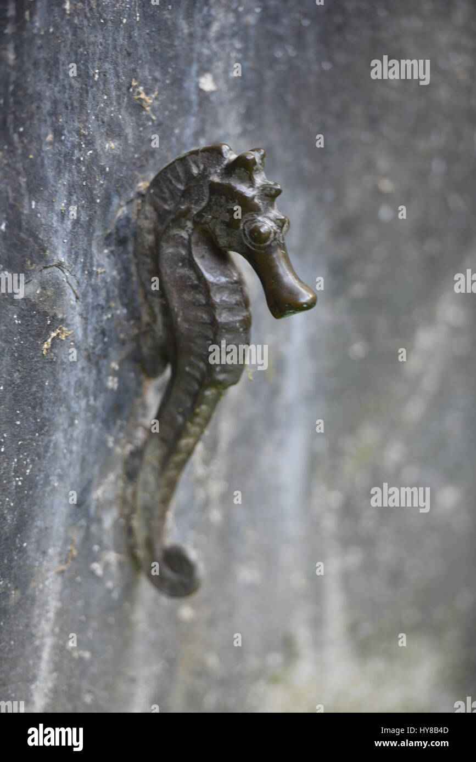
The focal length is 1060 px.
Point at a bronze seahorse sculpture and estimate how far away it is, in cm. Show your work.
Location: (201, 314)
Opposite edges: (155, 583), (228, 147)
Size in pixels = √((228 - 155)² + (583 - 147)²) = 442 px
True size ≈ 15.5 cm
Depth = focal length · true size / size in pixels = 1060 · 15.5 / 442 = 37.2 cm
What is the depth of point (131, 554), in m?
0.414
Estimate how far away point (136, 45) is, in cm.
36.5
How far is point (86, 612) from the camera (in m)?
0.398
